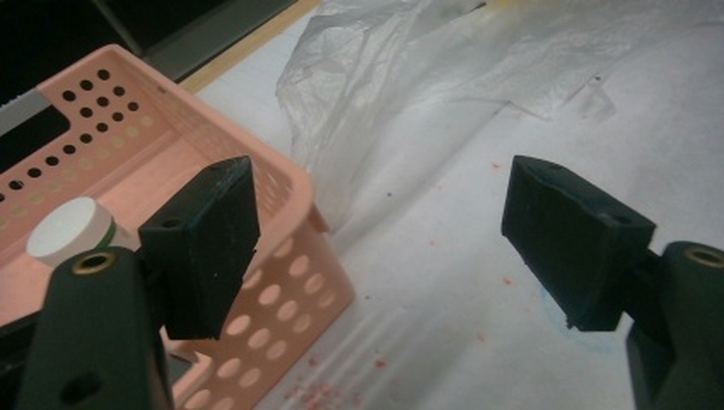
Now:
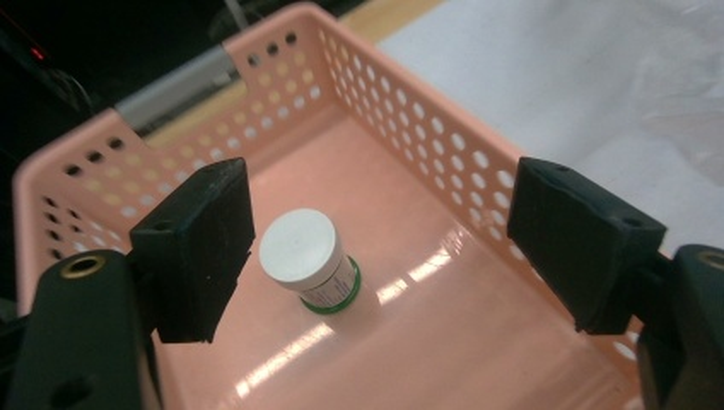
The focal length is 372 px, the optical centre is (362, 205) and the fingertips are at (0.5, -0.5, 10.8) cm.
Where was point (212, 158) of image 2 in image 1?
[47, 189]
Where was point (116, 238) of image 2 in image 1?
out of view
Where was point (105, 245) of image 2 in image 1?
out of view
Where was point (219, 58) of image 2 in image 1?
[31, 97]
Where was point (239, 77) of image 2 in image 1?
[59, 112]
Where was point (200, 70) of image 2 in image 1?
[13, 109]
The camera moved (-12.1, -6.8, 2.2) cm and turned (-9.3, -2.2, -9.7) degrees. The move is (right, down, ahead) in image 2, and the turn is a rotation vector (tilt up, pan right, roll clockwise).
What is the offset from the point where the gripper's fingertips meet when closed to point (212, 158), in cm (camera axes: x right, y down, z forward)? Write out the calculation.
Match in image 1: (47, 189)
Lens distortion: small
Corrected for the turn = (47, 189) rotated by (9.3, 2.2, 9.7) degrees = (74, 77)
Disparity in x = 74 − 212 = -138 px
Pixels from centre = 74 − 362 = -288 px
Depth = (focal length × move right − pixels from centre × move ahead) / disparity = (372 × (-12.1) − (-288) × 2.2) / (-138) = (-4501.2 − (-633.6)) / (-138) = -3867.6 / (-138) = 28.0 cm
Right of the camera = (x − centre x) × depth / focal length = (212 − 362) × 28.0 / 372 = -11.3 cm
Down from the camera = (y − centre y) × depth / focal length = (158 − 205) × 28.0 / 372 = -3.5 cm
Offset = (right, down, depth) − fingertips = (-11.3, -3.5, 28.0) − (0.5, -0.5, 10.8) = (-11.8, -3.0, 17.2) cm
Between the fingers? no
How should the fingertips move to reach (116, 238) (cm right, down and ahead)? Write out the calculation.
Match in image 1: out of view, so can't triangulate
Depth by eye ≈ 26.2 cm
Right of the camera ≈ -17.5 cm
Down from the camera ≈ 2.3 cm
Offset = (right, down, depth) − fingertips = (-17.5, 2.3, 26.2) − (0.5, -0.5, 10.8) = (-18.0, 2.8, 15.4) cm
Between the fingers? no
